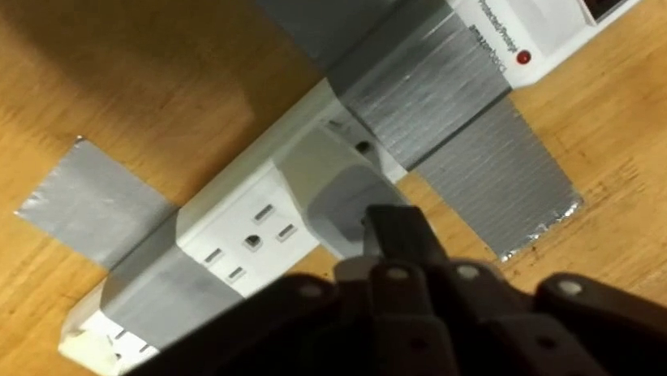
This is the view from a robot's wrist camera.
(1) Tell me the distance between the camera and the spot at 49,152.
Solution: Around 23.0 centimetres
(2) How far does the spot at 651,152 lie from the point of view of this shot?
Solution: Around 27.7 centimetres
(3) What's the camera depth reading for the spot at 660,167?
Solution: Around 28.2 centimetres
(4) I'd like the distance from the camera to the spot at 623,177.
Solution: Around 28.1 centimetres
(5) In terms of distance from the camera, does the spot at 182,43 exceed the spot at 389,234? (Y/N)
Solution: Y
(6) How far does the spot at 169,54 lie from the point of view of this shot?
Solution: Around 21.9 centimetres
